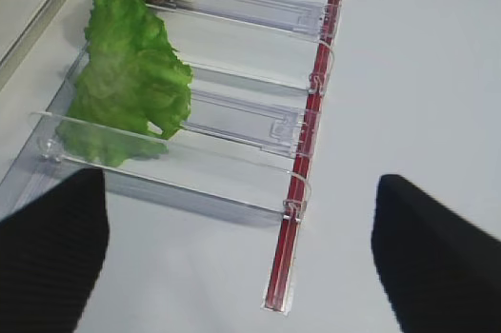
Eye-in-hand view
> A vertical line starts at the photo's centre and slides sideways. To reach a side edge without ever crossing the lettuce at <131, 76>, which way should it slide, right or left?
Right
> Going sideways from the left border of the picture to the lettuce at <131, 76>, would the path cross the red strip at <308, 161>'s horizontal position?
No
